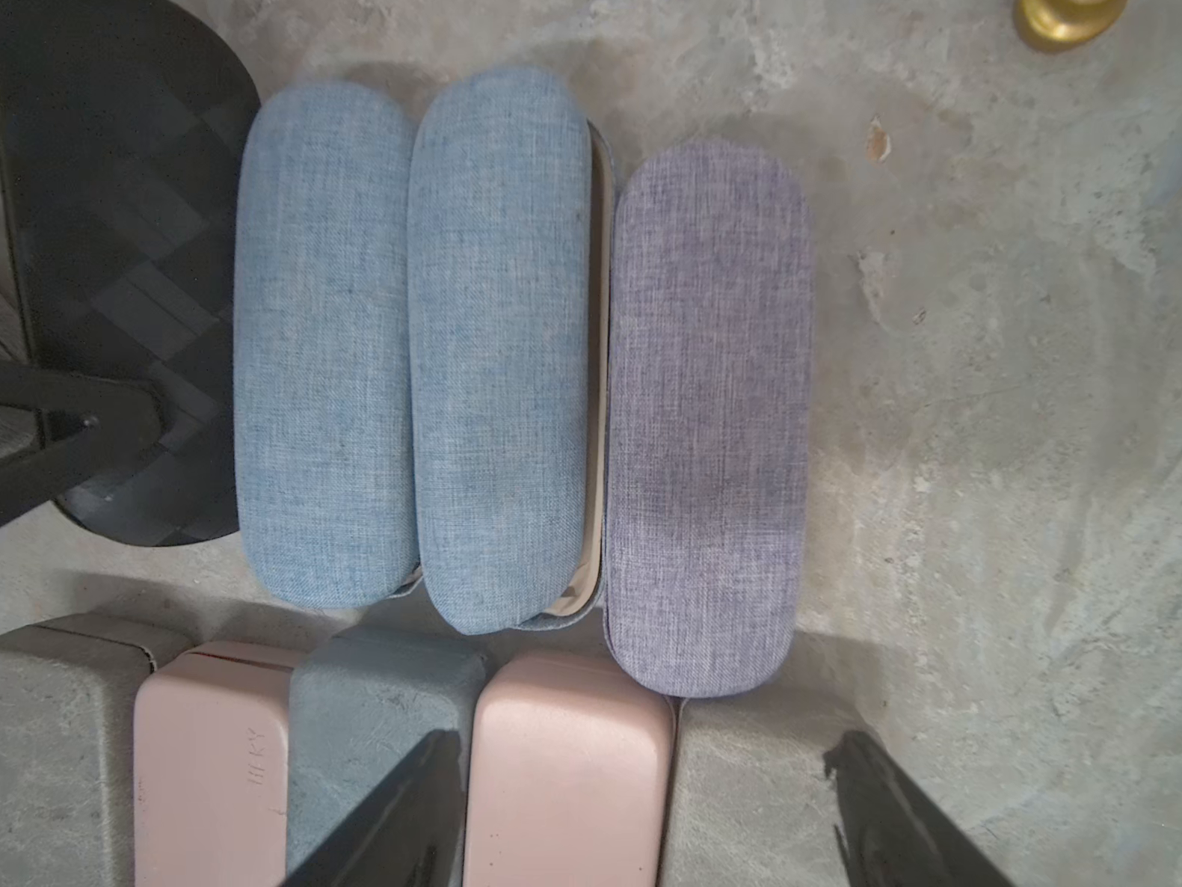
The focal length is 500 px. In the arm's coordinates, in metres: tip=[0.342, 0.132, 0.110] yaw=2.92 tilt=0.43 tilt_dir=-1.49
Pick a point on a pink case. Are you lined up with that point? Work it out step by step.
Pink case: pixel (211, 768)
Spot straight below the gripper: (673, 624)
Offset right in the image ≈ -0.173 m
Offset up in the image ≈ -0.063 m
Image right, in the arm's axes = (cos(yaw), sin(yaw)) = (cos(2.92), sin(2.92)) = (-0.976, 0.220)
Image up, in the arm's axes = (-sin(yaw), cos(yaw)) = (-0.220, -0.976)
Move = offset right × image right + offset up × image up = -0.173 × (-0.976, 0.220) + (-0.063) × (-0.220, -0.976) = (0.183, 0.023) m
Goal = tip + move = (0.342, 0.132) + (0.183, 0.023) = (0.525, 0.155) m
Length of the move = √(0.183² + 0.023²) = 0.184 m
Lined up (within 0.02 m)? 0.184 ≥ 0.02, so no
